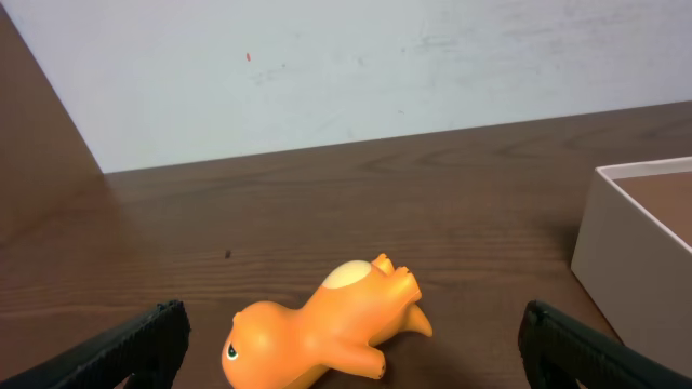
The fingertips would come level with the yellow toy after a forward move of 83 mm.
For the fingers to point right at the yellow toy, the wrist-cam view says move down.
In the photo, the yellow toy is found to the left of the gripper.
